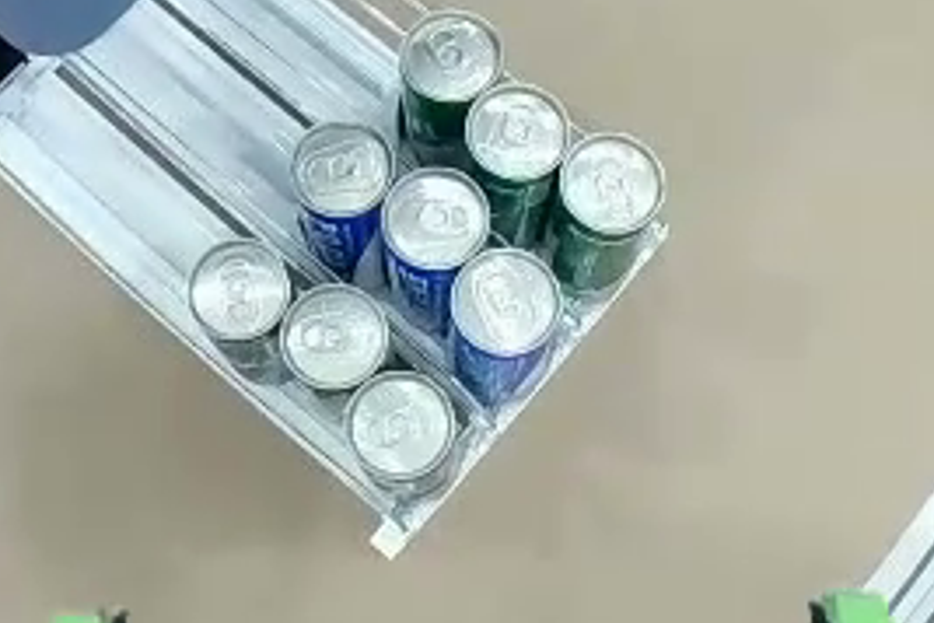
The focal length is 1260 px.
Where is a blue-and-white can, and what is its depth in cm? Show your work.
Position in the image: (505, 292)
Opposite edges: (453, 329), (554, 329)
Size in pixels = 554 - 453 = 101 px
Actual size ≈ 4.7 cm
Distance from the camera = focal length × actual size / size in pixels = 1260 × 4.7 / 101 = 58.6 cm
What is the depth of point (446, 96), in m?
0.619
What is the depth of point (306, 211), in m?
0.616
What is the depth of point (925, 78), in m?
0.786
